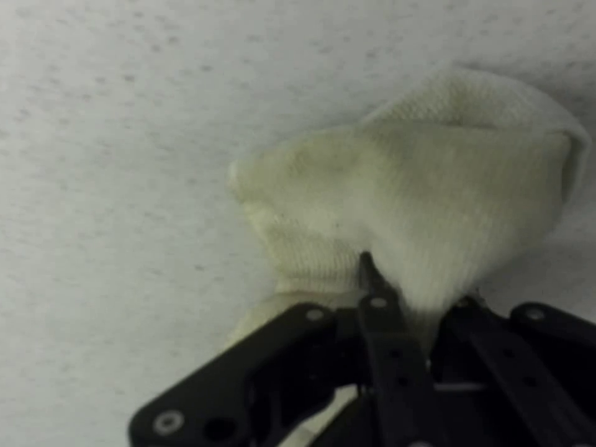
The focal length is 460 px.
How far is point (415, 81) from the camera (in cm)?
16.3
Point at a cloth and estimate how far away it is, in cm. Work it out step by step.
Position in the image: (431, 185)
Edge pixels: (243, 208), (562, 208)
Span in pixels = 562 - 243 = 319 px
True span ≈ 10.6 cm
Depth = focal length * true span / span in pixels = 460 * 10.6 / 319 = 15.3 cm
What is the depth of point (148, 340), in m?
0.22
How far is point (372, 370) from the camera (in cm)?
9.3
